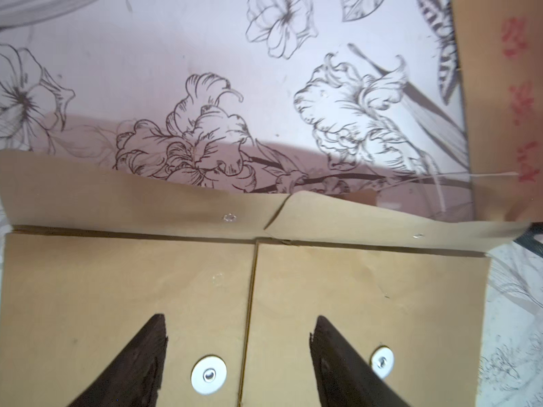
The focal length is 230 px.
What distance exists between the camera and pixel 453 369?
0.795ft

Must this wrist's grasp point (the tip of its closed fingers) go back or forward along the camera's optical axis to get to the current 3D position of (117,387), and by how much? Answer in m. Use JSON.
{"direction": "back", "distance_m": 0.038}

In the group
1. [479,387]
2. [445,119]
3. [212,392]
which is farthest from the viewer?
[479,387]

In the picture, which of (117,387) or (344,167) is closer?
(117,387)

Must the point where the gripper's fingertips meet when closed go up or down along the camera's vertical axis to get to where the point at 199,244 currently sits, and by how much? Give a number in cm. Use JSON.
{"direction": "up", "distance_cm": 2.5}

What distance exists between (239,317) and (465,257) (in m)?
0.217

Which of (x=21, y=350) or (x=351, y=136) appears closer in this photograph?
(x=21, y=350)

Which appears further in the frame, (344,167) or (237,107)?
(344,167)

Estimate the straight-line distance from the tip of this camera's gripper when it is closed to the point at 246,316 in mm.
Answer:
67

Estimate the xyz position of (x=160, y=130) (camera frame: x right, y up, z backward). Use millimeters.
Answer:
(-70, 43, -134)

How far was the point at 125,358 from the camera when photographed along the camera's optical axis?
66 millimetres

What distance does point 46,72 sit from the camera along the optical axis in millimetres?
110

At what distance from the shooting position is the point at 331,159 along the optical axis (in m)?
0.183

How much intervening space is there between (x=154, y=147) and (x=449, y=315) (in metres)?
0.284

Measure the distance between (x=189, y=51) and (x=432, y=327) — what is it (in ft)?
0.944

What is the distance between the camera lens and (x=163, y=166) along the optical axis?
0.136m

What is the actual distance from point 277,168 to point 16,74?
0.523 feet

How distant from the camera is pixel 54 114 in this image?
112mm

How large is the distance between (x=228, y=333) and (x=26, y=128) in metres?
0.167

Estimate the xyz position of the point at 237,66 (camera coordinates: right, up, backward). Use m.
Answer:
(-0.024, 0.087, -0.151)

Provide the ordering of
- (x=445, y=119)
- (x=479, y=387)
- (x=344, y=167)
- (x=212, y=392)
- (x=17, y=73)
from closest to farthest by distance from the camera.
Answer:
(x=17, y=73) < (x=212, y=392) < (x=344, y=167) < (x=445, y=119) < (x=479, y=387)

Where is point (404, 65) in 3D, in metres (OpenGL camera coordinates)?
(0.108, 0.107, -0.205)

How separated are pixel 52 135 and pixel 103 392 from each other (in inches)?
5.04

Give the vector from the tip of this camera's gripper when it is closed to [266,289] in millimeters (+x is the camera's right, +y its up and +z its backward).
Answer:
(8, -7, -66)

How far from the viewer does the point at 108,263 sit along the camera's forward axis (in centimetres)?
12.2

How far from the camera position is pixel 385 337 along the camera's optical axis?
20.6cm

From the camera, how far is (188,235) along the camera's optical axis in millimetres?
139
